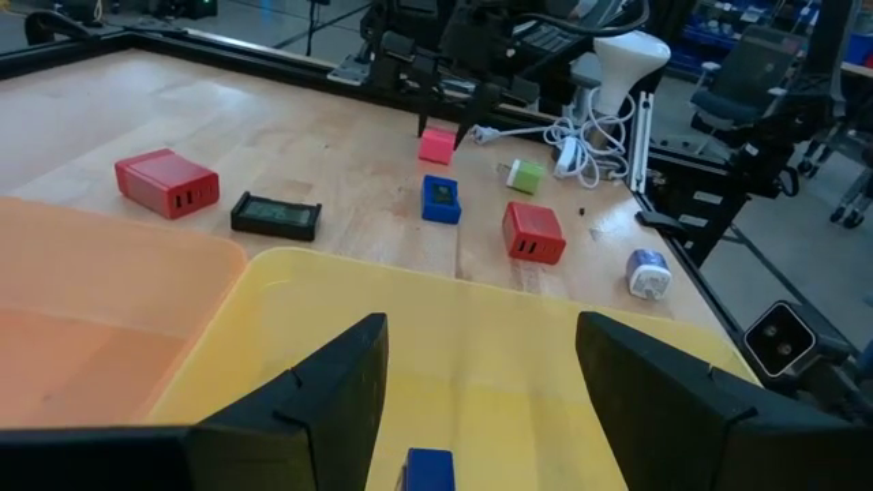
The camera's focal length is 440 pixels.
Q1. If the blue timer near 441,206 were moved halfway toward the red adapter near 171,184, would it then be right of the red adapter near 171,184 in the camera's view?
A1. Yes.

Q2. Quick one: tapping the blue timer near 441,206 to move it nearer the red adapter near 171,184. right or left side, as seen in the image?
A2. Right.

